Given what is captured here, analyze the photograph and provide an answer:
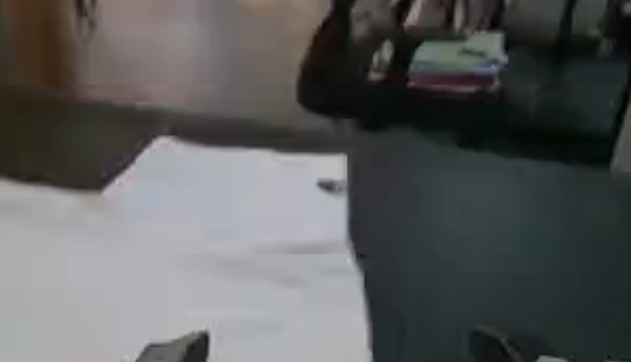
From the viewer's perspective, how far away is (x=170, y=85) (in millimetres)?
2879

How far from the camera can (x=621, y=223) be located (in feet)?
1.941

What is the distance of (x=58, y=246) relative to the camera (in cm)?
51.1

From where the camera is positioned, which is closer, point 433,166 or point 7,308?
point 7,308

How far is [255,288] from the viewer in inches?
18.95

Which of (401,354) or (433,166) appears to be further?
(433,166)

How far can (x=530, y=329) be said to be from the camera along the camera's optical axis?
467mm

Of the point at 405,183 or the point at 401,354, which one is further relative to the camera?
the point at 405,183

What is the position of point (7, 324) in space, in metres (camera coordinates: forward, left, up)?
(0.431, 0.193, -0.090)

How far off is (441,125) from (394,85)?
15.7 centimetres

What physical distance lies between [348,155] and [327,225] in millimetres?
120

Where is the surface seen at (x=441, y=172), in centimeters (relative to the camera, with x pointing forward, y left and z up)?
(64.2, -11.7, 0.8)

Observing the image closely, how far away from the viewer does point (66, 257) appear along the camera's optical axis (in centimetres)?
50.1

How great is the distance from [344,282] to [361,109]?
4.164 feet

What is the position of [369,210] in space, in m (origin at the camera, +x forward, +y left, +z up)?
(0.581, -0.045, -0.025)

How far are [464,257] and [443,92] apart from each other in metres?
1.175

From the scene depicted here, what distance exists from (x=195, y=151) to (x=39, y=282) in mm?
213

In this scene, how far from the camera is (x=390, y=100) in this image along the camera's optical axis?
1697mm

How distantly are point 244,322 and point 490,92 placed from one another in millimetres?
1323

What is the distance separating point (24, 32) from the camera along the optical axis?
4.561ft

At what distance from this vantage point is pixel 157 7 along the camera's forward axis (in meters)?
3.805
